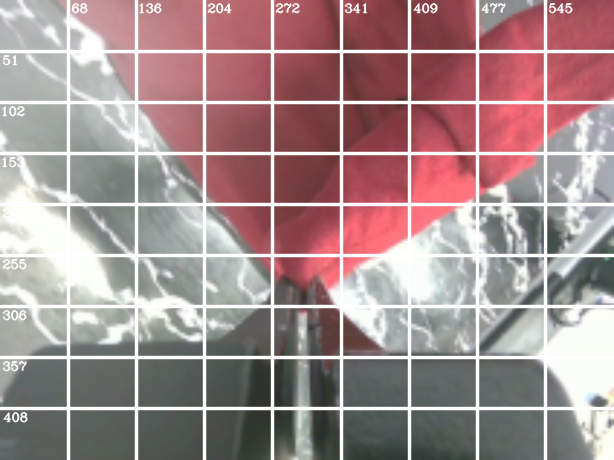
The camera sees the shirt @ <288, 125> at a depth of 21.2 centimeters.
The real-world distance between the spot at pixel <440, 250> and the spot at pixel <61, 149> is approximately 29.6 centimeters.
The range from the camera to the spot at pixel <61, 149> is 17.0 centimeters.
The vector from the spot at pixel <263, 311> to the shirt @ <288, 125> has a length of 13.8 centimeters.
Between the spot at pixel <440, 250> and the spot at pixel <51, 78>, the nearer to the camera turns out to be the spot at pixel <51, 78>.
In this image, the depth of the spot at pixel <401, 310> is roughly 34.5 centimeters.
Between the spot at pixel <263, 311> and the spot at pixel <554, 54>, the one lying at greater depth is the spot at pixel <554, 54>.
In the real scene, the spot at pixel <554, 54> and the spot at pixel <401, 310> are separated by 24.0 centimeters, point to point.
